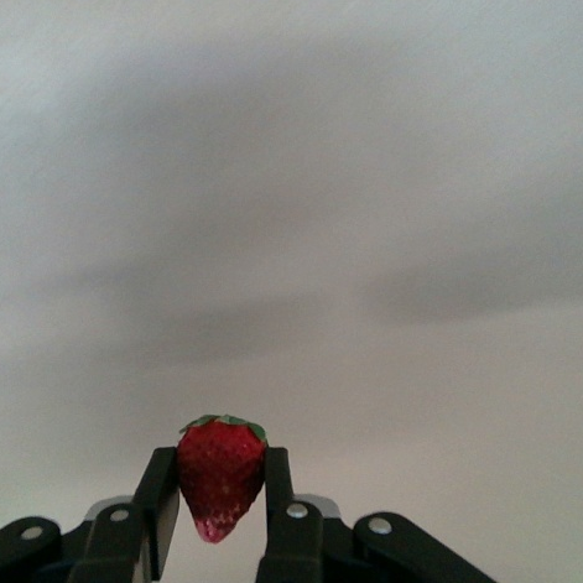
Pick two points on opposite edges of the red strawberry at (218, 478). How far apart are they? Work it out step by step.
Actual span ≈ 4.0 cm
Edges: (212, 542), (225, 414)
Apparent span = √((225 - 212)² + (542 - 414)²) = 129 px
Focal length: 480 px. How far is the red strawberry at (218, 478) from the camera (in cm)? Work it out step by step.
Depth = focal length · actual span / apparent span = 480 · 4.0 / 129 = 14.9 cm
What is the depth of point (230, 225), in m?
0.237
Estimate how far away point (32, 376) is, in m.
0.313
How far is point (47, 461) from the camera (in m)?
0.356
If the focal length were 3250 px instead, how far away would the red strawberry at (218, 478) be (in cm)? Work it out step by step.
Depth = focal length · actual span / apparent span = 3250 · 4.0 / 129 = 100.8 cm
